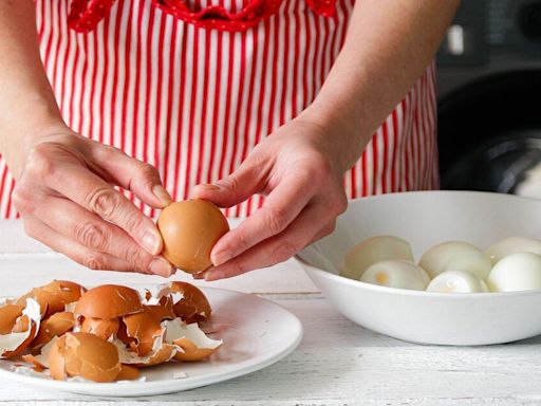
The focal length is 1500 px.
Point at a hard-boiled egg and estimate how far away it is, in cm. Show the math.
Pixel: (396, 275)
Endpoints: (365, 272), (429, 278)
Size in pixels = √((429 − 365)² + (278 − 272)²) = 64 px
Actual size ≈ 4.4 cm
Depth = focal length × actual size / size in pixels = 1500 × 4.4 / 64 = 103.1 cm
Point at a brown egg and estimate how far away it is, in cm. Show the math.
Pixel: (191, 233)
Endpoints: (182, 270), (199, 199)
Size in pixels = √((199 − 182)² + (270 − 199)²) = 73 px
Actual size ≈ 4.7 cm
Depth = focal length × actual size / size in pixels = 1500 × 4.7 / 73 = 96.6 cm
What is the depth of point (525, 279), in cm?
98.8
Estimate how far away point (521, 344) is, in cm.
100.1
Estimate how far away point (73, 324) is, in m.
0.955
